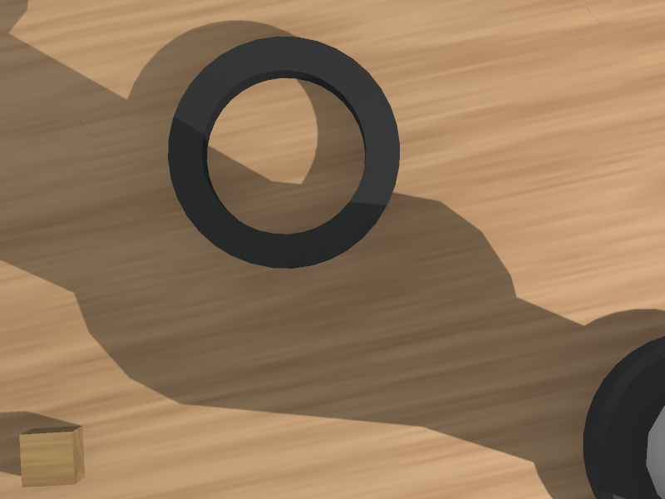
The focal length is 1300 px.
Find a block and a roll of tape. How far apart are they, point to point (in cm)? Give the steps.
Block: pixel (51, 457), depth ~ 59.8 cm
Roll of tape: pixel (248, 73), depth ~ 60.2 cm
Difference in the image plane ~ 19.8 cm
Depth difference = 60.2 - 59.8 = 0.4 cm
Distance = sqrt(difference in the image plane**2 + depth difference**2) = sqrt(19.8**2 + 0.4**2) = 19.8 cm
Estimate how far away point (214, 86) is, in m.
0.60
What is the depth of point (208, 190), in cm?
60.0
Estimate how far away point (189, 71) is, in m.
0.63
